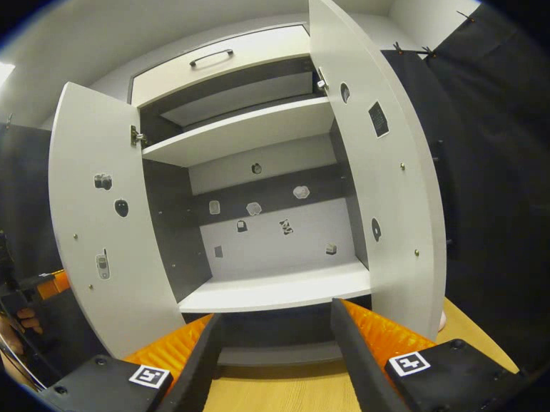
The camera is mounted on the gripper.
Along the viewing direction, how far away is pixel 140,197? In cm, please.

Its depth is about 47.5 cm.

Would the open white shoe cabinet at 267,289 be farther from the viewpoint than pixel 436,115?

no

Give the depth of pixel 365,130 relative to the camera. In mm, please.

Roughly 285 mm from the viewpoint.

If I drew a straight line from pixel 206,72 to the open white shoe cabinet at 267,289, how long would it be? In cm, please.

About 63.6 cm.

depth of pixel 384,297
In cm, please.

It's 33.3 cm away.

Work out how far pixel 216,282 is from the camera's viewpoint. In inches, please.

27.0 in.

